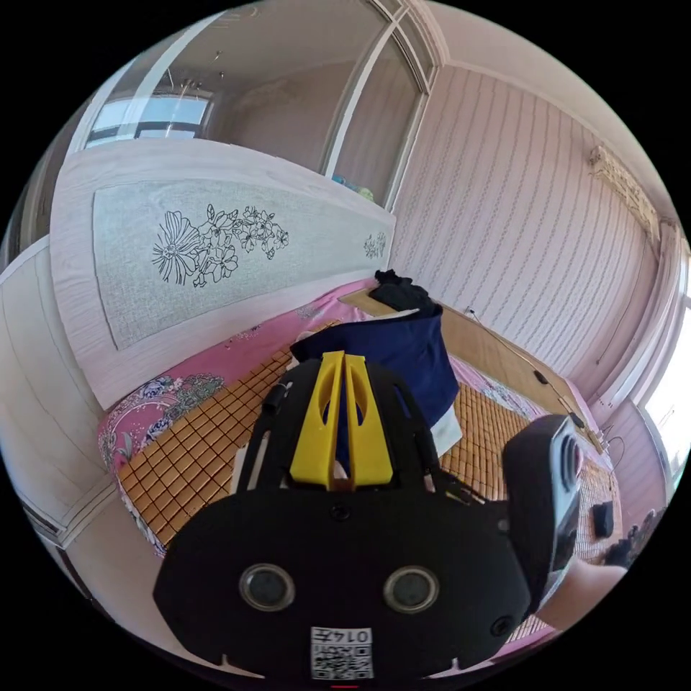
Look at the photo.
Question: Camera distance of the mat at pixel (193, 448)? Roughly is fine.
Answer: The depth is 0.32m.

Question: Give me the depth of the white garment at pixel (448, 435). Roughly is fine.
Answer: That's 0.40m.

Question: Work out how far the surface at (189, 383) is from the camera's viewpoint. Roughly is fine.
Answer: Its depth is about 0.44m.

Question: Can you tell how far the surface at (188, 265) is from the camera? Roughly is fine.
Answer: Its depth is about 0.40m.

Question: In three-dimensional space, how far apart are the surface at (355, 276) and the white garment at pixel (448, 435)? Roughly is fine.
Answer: ~1.28m

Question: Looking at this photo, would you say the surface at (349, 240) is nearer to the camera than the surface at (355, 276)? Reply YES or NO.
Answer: YES

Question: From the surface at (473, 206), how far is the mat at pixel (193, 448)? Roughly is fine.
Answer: I'd say 2.35m.

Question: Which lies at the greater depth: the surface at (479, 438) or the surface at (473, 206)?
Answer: The surface at (473, 206), it's more distant.

